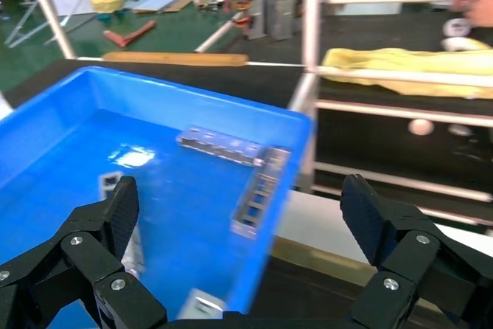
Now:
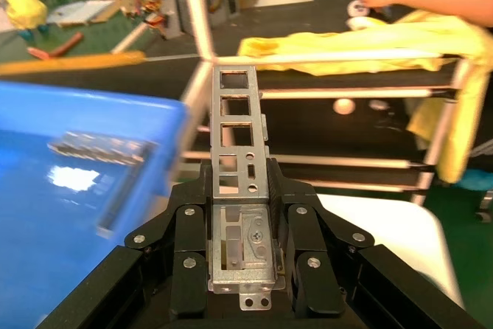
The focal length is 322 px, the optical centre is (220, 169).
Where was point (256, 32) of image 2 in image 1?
[341, 41]
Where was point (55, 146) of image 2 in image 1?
[182, 138]
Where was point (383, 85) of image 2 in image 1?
[477, 113]
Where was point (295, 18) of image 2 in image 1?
[383, 32]
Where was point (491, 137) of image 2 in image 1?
out of view
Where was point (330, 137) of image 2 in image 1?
[402, 157]
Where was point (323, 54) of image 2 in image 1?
[416, 74]
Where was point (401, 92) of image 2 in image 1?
out of view
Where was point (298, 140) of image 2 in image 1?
[367, 155]
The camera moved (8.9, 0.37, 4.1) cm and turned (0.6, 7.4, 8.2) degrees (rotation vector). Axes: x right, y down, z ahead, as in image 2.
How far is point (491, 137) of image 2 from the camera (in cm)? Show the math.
Match in image 1: out of view, so can't triangulate
Depth ≈ 98.0 cm
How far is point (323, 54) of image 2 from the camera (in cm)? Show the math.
Match in image 1: (416, 74)
Lens distortion: small
Corrected for the turn = (416, 74) rotated by (-0.6, -7.4, -8.2) degrees = (349, 61)
Disparity in x = 349 - 323 = 26 px
Pixels from centre = 349 - 220 = 129 px
Depth = (focal length · move right - pixels from centre · move ahead) / disparity = (322 · 8.9 - 129 · 4.1) / 26 = (2865.8 - 528.9) / 26 = 2336.9 / 26 = 89.9 cm
